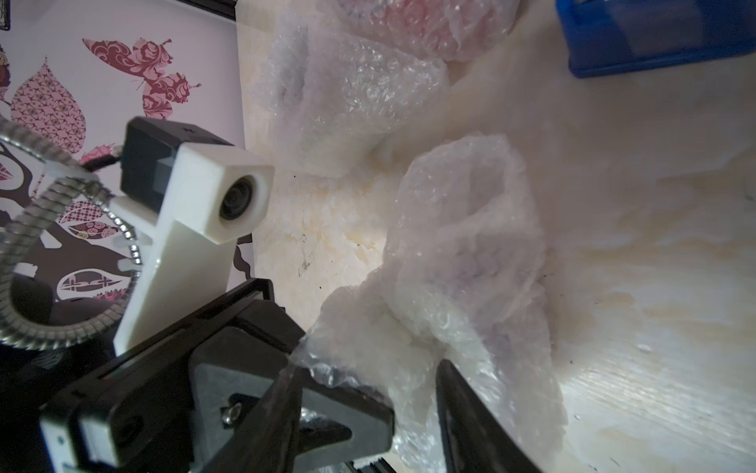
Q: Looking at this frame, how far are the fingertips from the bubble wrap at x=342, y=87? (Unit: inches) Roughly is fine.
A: 6in
